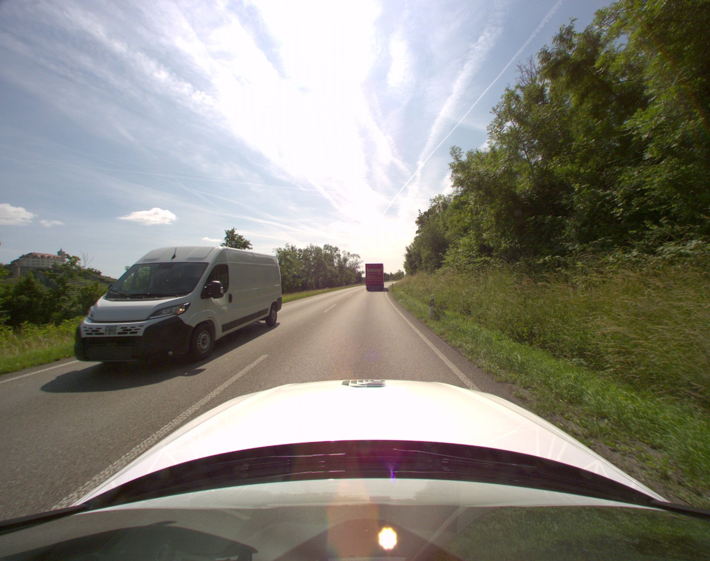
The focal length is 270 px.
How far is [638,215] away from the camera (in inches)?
284

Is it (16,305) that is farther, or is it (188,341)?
(16,305)

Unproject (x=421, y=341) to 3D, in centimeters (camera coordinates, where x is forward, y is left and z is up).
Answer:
(647, -149, -152)

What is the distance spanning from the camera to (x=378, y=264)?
1480 inches

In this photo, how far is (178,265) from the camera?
7.02m

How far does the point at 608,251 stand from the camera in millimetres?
7117

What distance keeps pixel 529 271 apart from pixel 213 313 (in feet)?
31.0

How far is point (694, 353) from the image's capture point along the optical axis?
10.8 ft

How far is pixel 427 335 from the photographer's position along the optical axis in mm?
7317

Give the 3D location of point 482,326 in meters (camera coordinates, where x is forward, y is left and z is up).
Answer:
(8.38, -3.87, -1.48)

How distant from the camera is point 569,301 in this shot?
588 centimetres

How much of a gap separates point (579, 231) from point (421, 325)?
573 centimetres

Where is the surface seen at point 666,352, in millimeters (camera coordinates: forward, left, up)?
(3901, -4500, -1059)

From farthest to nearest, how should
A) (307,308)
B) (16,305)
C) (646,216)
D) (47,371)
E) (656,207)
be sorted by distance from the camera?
1. (16,305)
2. (307,308)
3. (646,216)
4. (656,207)
5. (47,371)

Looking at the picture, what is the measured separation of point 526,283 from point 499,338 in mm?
3253

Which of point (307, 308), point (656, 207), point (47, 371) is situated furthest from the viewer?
point (307, 308)

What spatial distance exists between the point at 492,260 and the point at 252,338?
1290 centimetres

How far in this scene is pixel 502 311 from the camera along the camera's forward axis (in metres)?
7.75

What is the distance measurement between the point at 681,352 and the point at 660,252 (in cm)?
330

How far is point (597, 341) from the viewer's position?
470 cm

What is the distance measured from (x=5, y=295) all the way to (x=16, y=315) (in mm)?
1604

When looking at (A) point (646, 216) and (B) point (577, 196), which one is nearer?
(A) point (646, 216)

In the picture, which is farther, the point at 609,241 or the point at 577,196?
the point at 577,196
